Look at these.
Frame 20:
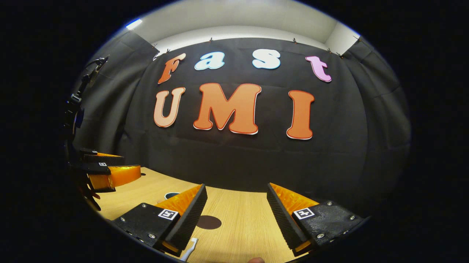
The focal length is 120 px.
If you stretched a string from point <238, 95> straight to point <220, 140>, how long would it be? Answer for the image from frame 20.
294 mm
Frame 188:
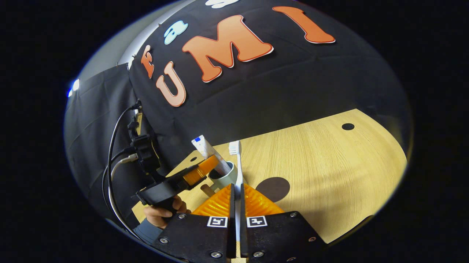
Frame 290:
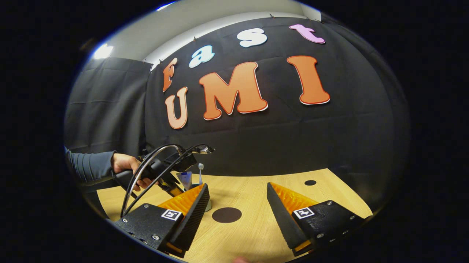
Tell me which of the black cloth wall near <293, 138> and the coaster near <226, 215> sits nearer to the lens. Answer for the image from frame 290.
the coaster
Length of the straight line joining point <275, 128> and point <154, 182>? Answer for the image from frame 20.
798 mm
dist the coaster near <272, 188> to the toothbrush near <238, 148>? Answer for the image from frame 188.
179 mm
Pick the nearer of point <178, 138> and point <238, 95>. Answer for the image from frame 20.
point <238, 95>
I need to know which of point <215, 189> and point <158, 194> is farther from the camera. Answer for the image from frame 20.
point <215, 189>
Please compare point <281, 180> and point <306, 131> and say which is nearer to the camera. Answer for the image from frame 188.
point <281, 180>
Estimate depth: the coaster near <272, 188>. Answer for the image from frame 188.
261 mm
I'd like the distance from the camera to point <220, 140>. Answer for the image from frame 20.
625 mm
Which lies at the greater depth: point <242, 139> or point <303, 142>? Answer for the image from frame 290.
point <242, 139>
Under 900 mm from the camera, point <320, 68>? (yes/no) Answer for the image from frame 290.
yes
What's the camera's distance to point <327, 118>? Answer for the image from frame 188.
394 mm
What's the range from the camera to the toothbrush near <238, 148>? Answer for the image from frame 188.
180 mm
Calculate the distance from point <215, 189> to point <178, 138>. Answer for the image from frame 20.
420 mm
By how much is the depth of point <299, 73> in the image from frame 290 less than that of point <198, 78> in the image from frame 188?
108 mm
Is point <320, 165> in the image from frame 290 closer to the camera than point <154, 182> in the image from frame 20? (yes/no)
yes
